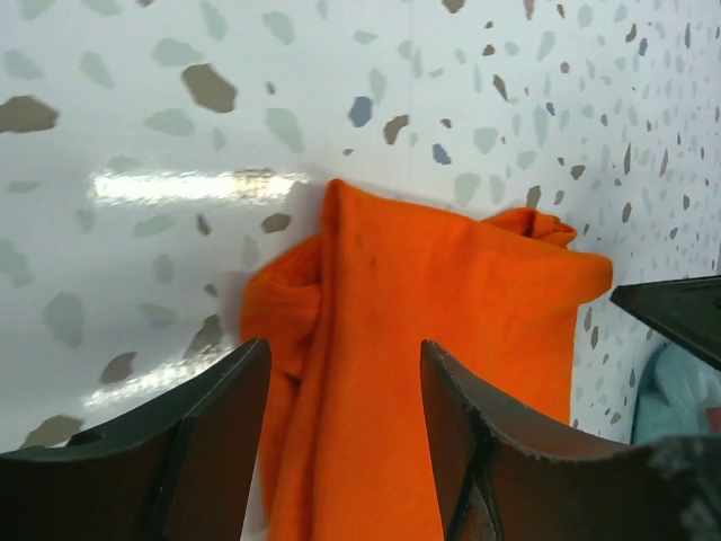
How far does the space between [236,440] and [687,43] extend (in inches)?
20.16

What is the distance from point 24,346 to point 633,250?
0.442 m

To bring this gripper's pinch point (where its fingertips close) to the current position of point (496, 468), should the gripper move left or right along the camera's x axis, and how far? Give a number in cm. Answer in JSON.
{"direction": "right", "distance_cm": 2.8}

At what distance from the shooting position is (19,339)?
0.476ft

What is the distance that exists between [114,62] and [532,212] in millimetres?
236

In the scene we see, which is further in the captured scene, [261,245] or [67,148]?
[261,245]

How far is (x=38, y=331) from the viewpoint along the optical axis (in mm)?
148

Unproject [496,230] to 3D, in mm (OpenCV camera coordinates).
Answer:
(71, -24, 241)

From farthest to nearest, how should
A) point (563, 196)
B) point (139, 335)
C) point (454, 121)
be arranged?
point (563, 196) → point (454, 121) → point (139, 335)

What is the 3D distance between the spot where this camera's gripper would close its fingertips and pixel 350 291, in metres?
0.042

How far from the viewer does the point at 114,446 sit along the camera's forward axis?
63mm

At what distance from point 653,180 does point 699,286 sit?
219mm

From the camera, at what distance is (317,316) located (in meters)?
0.181

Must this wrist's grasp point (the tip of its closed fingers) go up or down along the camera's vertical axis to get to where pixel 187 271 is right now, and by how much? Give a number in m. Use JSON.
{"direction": "up", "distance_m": 0.026}

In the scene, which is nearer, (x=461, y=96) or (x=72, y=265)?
(x=72, y=265)

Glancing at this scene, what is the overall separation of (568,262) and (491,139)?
0.087 metres

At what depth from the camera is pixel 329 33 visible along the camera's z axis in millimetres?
194

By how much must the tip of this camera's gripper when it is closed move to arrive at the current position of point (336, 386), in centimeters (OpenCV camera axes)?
(-0.5, 2.3, 3.7)

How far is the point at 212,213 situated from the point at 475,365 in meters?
0.162

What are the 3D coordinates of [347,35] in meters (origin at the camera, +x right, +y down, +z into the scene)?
(-0.009, -0.109, 0.200)

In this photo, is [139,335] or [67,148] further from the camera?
[139,335]

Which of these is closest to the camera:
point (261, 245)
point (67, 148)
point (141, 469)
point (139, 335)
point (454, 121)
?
point (141, 469)

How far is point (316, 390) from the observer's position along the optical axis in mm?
184

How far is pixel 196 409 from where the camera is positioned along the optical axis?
8.6 centimetres

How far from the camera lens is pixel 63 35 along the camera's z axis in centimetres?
14.1

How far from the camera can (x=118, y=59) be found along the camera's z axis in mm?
150

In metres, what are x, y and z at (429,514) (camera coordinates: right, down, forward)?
(0.034, 0.130, 0.236)
